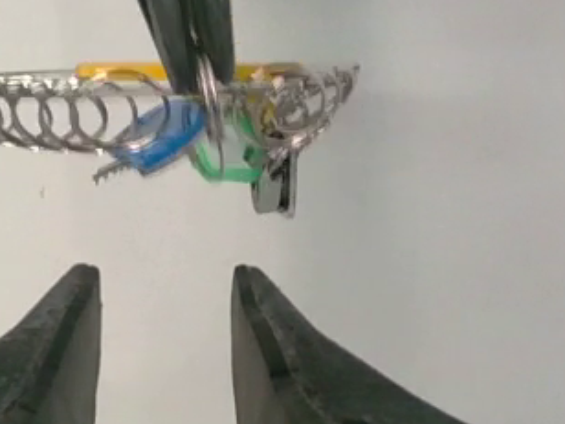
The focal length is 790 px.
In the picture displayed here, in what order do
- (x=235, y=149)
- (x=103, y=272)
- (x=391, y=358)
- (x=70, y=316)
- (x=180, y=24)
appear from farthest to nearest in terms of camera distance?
1. (x=391, y=358)
2. (x=103, y=272)
3. (x=235, y=149)
4. (x=180, y=24)
5. (x=70, y=316)

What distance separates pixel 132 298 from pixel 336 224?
0.126 meters

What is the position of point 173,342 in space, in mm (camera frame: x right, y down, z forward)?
(-61, 72, 434)

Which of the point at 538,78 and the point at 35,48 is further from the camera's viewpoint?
the point at 538,78

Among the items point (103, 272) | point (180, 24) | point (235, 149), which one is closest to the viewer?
point (180, 24)

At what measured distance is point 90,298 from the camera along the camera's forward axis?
0.122 metres

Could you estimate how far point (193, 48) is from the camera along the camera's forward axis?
156 mm

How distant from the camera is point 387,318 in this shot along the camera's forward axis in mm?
484

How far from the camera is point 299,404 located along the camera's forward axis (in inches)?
3.33

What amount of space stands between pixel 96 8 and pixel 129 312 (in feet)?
0.536

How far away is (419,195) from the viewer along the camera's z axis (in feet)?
1.593

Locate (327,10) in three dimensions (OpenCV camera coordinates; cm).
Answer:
(2.4, -11.5, 45.3)

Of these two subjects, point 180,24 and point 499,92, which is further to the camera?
point 499,92

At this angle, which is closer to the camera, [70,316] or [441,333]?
[70,316]

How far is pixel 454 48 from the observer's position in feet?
1.599

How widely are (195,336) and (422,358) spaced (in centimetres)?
14.5

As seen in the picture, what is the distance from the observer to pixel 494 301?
0.512m

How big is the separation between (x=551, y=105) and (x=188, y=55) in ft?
1.336

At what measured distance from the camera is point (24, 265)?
40.0cm

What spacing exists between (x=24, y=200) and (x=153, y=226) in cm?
7.0

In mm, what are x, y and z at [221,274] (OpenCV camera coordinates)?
(-36, 35, 441)

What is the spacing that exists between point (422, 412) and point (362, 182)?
0.387 meters

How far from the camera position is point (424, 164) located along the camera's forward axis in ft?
1.593
